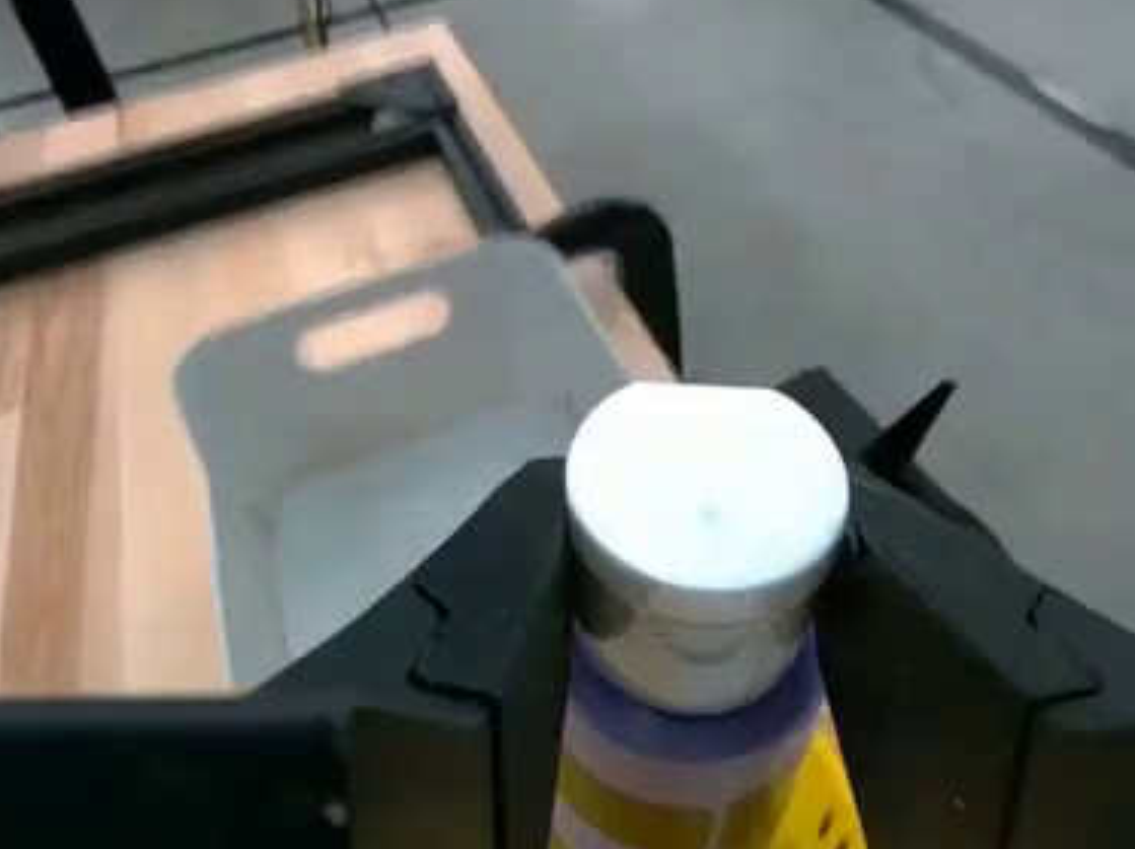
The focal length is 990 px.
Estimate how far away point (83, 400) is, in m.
0.446
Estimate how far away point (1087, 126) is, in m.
2.018
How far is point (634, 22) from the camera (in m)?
2.545
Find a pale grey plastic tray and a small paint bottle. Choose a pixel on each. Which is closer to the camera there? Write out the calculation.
Pale grey plastic tray: at (360, 451), depth ≈ 38.7 cm
Small paint bottle: at (704, 464), depth ≈ 9.2 cm
Comparison: 9.2 < 38.7
Closer to the camera: small paint bottle
